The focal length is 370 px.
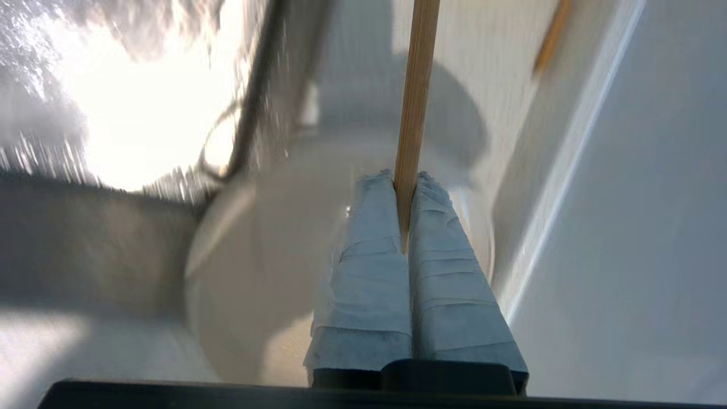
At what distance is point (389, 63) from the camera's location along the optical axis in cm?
23.4

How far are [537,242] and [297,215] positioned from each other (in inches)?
6.99

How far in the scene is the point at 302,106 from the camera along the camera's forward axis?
0.770 feet

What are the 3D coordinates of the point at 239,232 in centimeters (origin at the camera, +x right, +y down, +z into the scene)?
(-8.5, 1.8, 24.7)

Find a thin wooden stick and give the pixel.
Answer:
[417, 91]

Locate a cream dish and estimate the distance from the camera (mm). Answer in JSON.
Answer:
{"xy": [273, 238], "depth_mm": 253}

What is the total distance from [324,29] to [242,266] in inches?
6.40

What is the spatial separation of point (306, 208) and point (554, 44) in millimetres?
215

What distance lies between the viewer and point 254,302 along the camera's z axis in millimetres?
257

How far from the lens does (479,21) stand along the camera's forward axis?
0.24 meters

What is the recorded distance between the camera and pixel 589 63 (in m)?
0.25

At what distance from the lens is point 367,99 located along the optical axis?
237mm

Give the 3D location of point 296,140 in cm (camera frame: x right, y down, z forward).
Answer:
(-4.6, -4.3, 24.1)

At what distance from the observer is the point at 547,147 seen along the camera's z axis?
26.4 centimetres

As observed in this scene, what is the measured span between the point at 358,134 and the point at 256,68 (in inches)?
3.00

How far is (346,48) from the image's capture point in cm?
22.3
